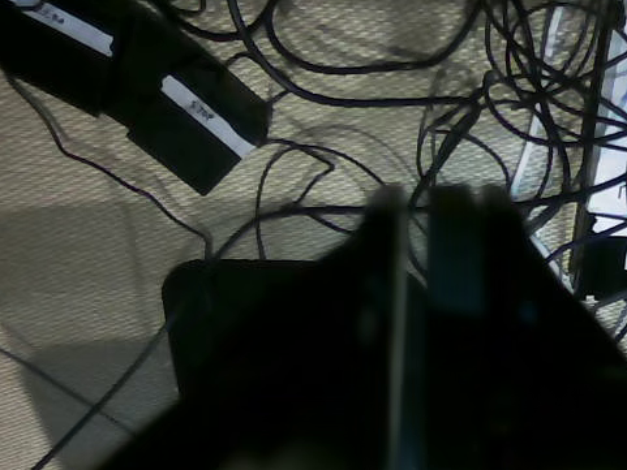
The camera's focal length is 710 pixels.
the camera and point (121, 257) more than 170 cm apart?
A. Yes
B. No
B. No
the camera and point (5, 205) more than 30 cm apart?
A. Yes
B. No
A. Yes
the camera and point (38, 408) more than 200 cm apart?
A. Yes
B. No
B. No
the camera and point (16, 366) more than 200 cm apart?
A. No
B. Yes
A. No
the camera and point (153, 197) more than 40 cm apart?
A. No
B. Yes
B. Yes
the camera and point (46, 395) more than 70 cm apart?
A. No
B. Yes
B. Yes
